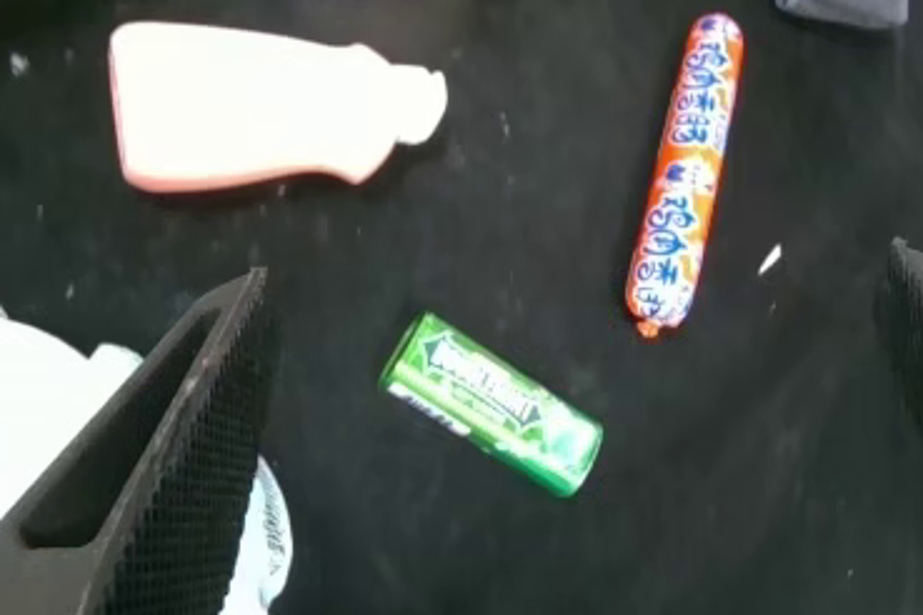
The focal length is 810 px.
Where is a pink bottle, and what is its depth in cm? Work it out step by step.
Pixel: (253, 106)
Edges: (116, 107), (443, 107)
Size in pixels = 443 - 116 = 327 px
Actual size ≈ 11.4 cm
Depth = focal length × actual size / size in pixels = 810 × 11.4 / 327 = 28.2 cm
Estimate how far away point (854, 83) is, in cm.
45.8
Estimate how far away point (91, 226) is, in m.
0.256
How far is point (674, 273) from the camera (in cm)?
33.2
